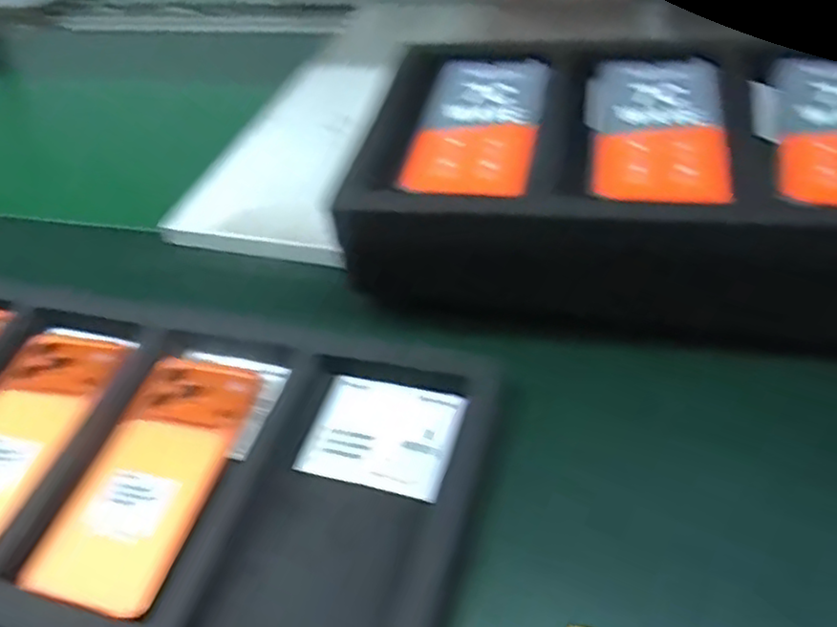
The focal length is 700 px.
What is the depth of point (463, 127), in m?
0.475
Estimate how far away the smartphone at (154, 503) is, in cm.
41.8
